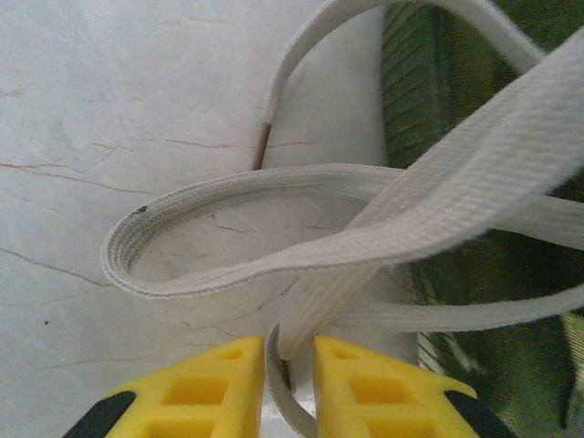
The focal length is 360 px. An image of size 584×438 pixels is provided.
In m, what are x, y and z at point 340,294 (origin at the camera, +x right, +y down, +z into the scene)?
(0.012, 0.017, 0.083)

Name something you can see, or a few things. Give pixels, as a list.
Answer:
- lace (383, 229)

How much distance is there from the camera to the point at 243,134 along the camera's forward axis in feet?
0.335

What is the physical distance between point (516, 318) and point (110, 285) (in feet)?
0.308

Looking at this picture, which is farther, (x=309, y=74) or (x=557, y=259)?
(x=309, y=74)

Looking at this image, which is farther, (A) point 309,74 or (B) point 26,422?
(A) point 309,74

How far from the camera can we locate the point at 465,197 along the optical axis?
54 millimetres

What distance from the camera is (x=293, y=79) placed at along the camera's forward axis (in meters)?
0.107

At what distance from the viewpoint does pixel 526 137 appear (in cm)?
4.8

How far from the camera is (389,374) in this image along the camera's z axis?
0.071 m

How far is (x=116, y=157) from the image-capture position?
91mm

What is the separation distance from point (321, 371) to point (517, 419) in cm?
5.9

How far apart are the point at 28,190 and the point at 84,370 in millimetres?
46

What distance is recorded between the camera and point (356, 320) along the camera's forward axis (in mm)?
93

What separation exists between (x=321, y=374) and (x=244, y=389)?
0.061 ft

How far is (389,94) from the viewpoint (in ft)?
0.350

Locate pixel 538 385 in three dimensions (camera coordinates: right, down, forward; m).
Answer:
(0.066, 0.043, 0.092)
